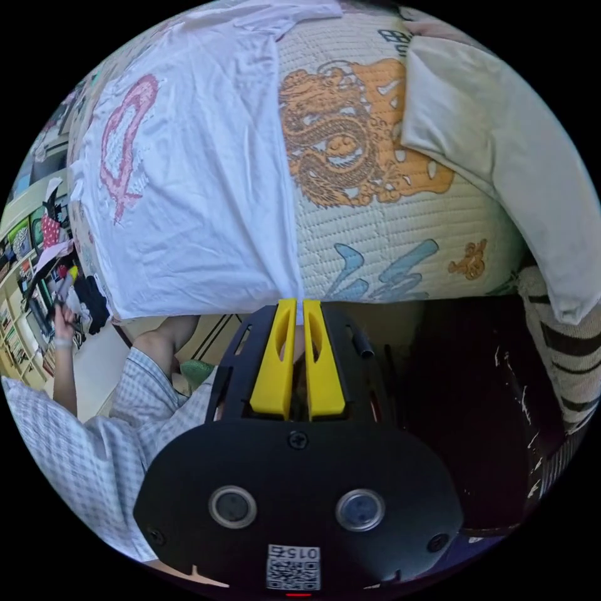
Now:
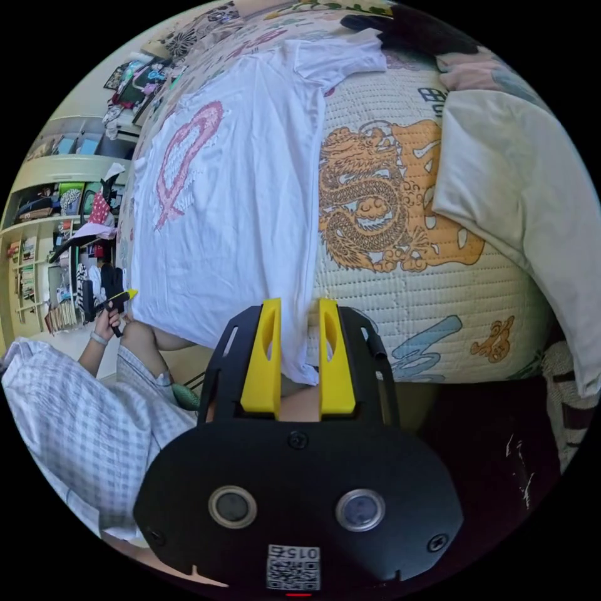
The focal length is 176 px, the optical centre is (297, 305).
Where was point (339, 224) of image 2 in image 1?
[311, 165]
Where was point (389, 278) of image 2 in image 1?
[367, 211]
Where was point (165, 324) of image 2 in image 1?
[156, 310]
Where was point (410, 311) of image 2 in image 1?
[391, 239]
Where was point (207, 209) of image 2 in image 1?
[166, 183]
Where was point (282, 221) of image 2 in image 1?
[252, 174]
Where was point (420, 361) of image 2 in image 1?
[404, 282]
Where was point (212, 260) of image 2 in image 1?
[187, 232]
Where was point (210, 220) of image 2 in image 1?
[172, 193]
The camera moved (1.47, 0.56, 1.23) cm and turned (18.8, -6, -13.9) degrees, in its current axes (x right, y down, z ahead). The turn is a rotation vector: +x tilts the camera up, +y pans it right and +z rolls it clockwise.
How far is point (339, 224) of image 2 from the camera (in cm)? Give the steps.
In image 1: (311, 165)
Lens distortion: too large to triangulate
Depth ≈ 16.5 cm
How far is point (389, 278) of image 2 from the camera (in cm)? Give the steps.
In image 1: (367, 211)
Lens distortion: too large to triangulate
Depth ≈ 15.6 cm
